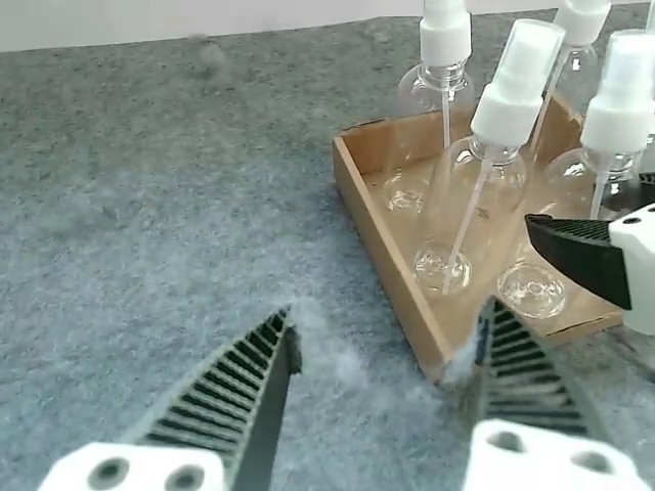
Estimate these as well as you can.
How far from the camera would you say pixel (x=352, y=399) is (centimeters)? About 23.2 cm from the camera.
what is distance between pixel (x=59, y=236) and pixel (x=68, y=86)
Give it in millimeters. Just about 153 mm.
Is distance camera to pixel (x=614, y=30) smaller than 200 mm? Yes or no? no
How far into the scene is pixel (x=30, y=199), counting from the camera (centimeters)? The camera is 30.3 cm from pixel (x=30, y=199).
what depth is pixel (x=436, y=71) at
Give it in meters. 0.220 m from the camera.
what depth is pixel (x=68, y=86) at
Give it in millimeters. About 369 mm.
